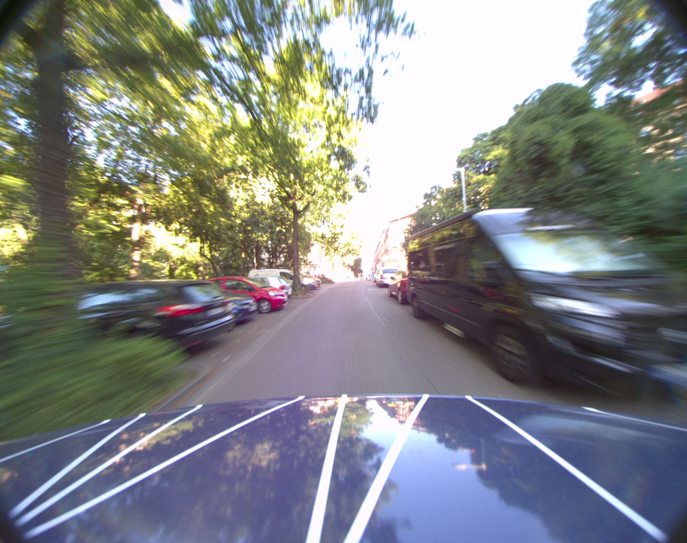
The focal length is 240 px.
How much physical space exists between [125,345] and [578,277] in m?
6.80

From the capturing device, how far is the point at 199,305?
455 cm

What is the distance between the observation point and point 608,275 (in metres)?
3.31

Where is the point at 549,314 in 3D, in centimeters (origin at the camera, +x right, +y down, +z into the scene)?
(226, 44, 267)

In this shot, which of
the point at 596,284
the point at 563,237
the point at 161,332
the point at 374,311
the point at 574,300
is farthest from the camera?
the point at 374,311

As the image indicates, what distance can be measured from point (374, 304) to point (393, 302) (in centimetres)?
98

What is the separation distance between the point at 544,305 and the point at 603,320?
0.46 meters

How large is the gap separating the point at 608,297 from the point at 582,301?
422 millimetres

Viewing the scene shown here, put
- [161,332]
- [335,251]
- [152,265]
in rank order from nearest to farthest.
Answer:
[161,332]
[152,265]
[335,251]

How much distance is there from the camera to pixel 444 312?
4.96 meters

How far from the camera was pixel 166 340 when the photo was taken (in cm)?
397

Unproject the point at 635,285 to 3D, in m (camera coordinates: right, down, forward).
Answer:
(3.56, 0.14, 2.96)

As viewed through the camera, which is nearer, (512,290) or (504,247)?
(512,290)

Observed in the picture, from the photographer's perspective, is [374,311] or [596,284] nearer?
[596,284]

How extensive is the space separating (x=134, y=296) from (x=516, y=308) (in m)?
5.90

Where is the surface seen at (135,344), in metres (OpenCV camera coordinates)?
(-3.42, 1.14, 3.93)

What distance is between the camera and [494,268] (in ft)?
11.8

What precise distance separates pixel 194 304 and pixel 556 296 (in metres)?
5.54

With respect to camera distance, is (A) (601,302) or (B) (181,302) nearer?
(A) (601,302)

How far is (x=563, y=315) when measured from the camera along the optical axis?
255 cm

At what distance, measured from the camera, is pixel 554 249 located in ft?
11.7

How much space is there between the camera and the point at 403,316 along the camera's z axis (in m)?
8.16

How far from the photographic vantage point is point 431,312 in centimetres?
574
